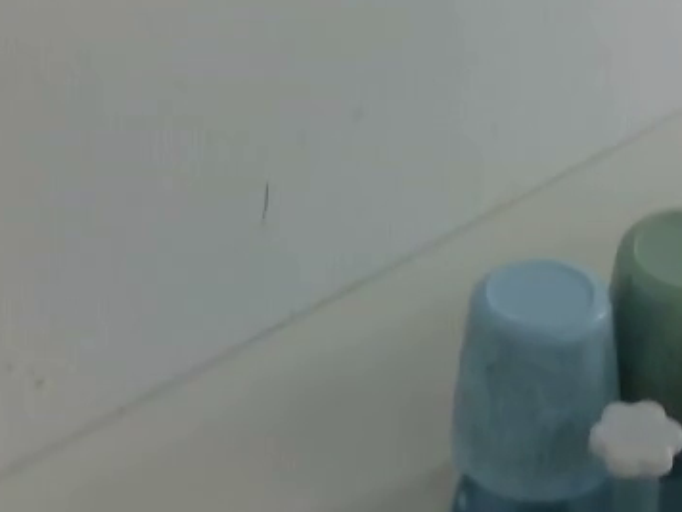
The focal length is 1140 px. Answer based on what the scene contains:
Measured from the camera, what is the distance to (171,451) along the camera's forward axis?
64.2 centimetres

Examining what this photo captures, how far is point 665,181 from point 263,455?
31.5 cm

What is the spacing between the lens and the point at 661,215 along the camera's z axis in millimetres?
488

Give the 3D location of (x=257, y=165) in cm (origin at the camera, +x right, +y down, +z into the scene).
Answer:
(-4.5, -4.9, 62.8)

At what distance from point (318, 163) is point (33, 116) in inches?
6.47

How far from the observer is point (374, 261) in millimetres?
705

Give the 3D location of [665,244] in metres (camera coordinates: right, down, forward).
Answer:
(0.136, -0.005, 0.476)

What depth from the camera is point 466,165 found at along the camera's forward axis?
2.317 feet

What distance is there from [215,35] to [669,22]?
0.321m

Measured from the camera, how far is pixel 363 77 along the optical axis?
0.633m

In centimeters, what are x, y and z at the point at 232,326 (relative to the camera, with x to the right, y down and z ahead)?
(-6.3, 4.1, 67.3)

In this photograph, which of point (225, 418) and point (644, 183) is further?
point (644, 183)

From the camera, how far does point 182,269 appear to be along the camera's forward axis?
2.089 feet

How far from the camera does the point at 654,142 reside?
2.509ft

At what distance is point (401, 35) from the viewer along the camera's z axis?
0.632m

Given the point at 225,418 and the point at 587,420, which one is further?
the point at 225,418

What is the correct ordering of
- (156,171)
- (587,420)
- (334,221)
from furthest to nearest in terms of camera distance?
(334,221) → (156,171) → (587,420)

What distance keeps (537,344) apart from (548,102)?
0.986ft

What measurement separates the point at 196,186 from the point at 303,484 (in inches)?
6.56

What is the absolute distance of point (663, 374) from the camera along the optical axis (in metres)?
0.479

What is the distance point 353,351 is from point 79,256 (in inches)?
6.61

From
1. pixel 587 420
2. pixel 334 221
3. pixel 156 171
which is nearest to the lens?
pixel 587 420

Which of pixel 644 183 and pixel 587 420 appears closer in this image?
pixel 587 420
